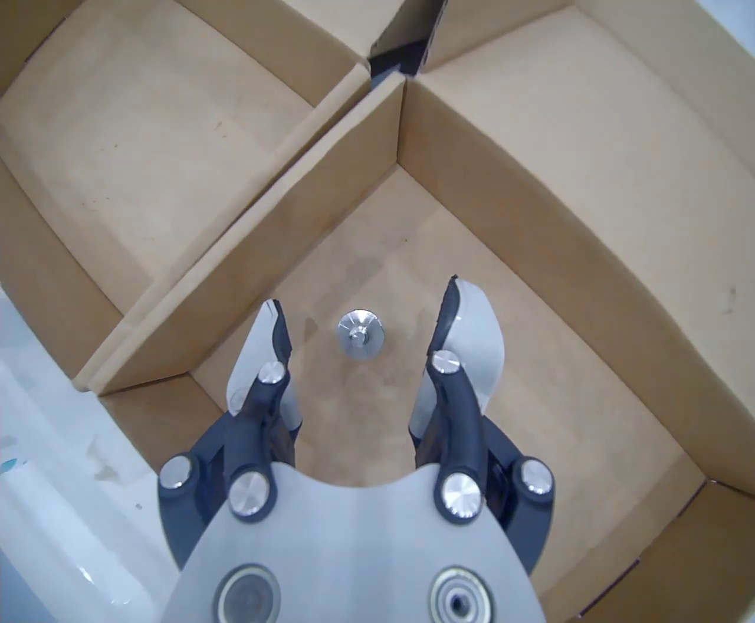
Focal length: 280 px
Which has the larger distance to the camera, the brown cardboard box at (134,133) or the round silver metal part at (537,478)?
I'd go with the brown cardboard box.
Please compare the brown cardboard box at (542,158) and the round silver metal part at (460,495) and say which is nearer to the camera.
The round silver metal part sits closer.
